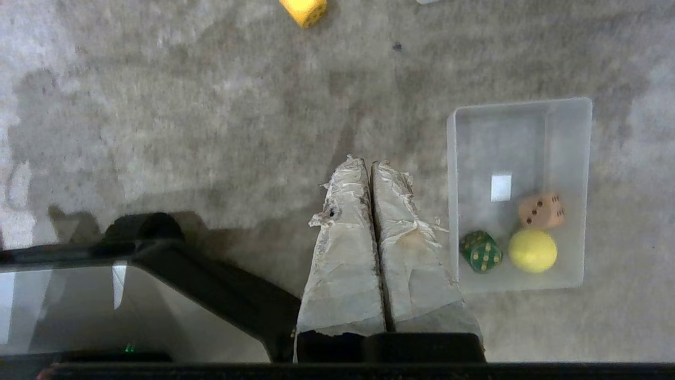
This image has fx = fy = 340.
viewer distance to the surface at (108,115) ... 55.7 cm
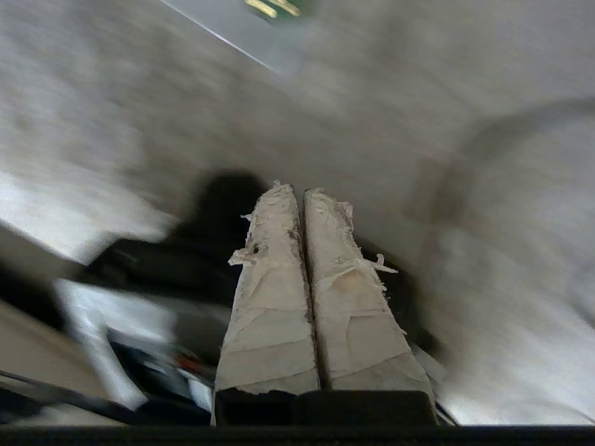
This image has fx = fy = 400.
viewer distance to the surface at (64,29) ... 52.2 cm
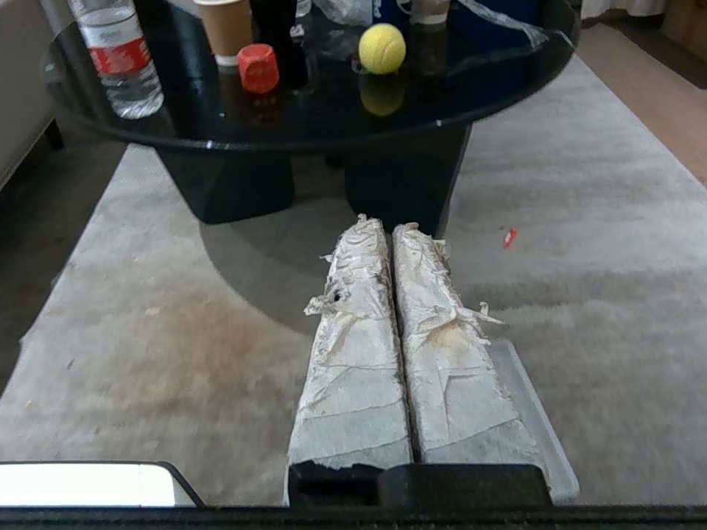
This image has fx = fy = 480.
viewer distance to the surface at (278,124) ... 60.1 cm
